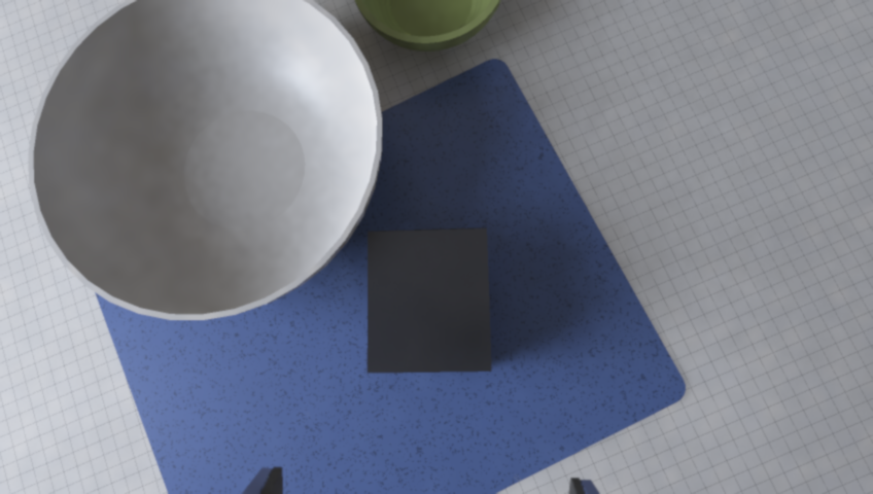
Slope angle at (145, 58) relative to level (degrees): 53°
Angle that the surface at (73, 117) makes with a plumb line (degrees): 24°
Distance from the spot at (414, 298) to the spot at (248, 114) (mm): 176 mm
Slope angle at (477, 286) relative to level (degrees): 0°
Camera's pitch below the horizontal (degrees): 80°
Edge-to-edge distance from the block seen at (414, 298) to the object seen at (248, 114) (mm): 7 mm
